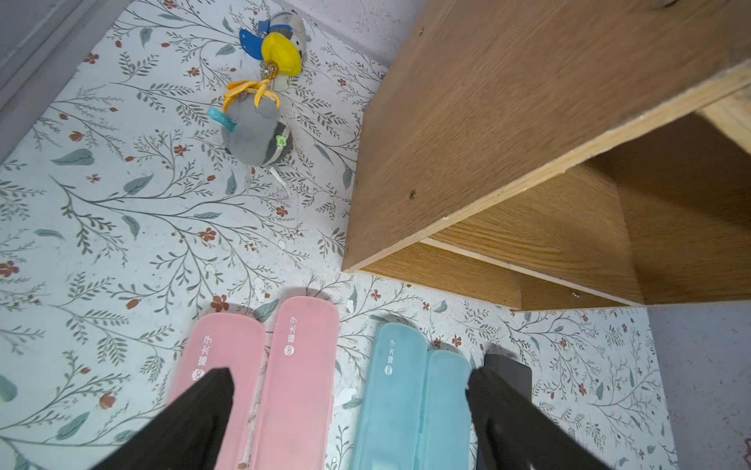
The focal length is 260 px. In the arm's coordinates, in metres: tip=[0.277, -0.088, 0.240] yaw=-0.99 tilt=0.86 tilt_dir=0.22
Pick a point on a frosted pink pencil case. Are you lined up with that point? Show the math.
Frosted pink pencil case: at (293, 420)
Where the gripper would land if it went straight down: (284, 345)
Error right in the image ≈ 0.019 m
Error up in the image ≈ -0.072 m
Image right, in the arm's axes = (cos(yaw), sin(yaw)) = (cos(-0.99), sin(-0.99)) = (0.549, -0.836)
Image up, in the arm's axes = (-sin(yaw), cos(yaw)) = (0.836, 0.549)
Move = error right * image right + error up * image up = 0.019 * (0.549, -0.836) + (-0.072) * (0.836, 0.549) = (-0.050, -0.055) m
Target = tip + move = (0.277, -0.088) + (-0.050, -0.055) = (0.227, -0.143) m
Length of the move = sqrt((-0.050)^2 + (-0.055)^2) = 0.074 m
Lined up (within 0.02 m)? 0.074 >= 0.02, so no
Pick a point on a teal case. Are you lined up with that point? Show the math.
Teal case: at (392, 398)
Where the gripper would land if it went straight down: (284, 345)
Error right in the image ≈ 0.136 m
Error up in the image ≈ -0.062 m
Image right, in the arm's axes = (cos(yaw), sin(yaw)) = (cos(-0.99), sin(-0.99)) = (0.549, -0.836)
Image up, in the arm's axes = (-sin(yaw), cos(yaw)) = (0.836, 0.549)
Move = error right * image right + error up * image up = 0.136 * (0.549, -0.836) + (-0.062) * (0.836, 0.549) = (0.023, -0.148) m
Target = tip + move = (0.277, -0.088) + (0.023, -0.148) = (0.300, -0.236) m
Length of the move = sqrt(0.023^2 + (-0.148)^2) = 0.150 m
Lined up (within 0.02 m)? 0.150 >= 0.02, so no
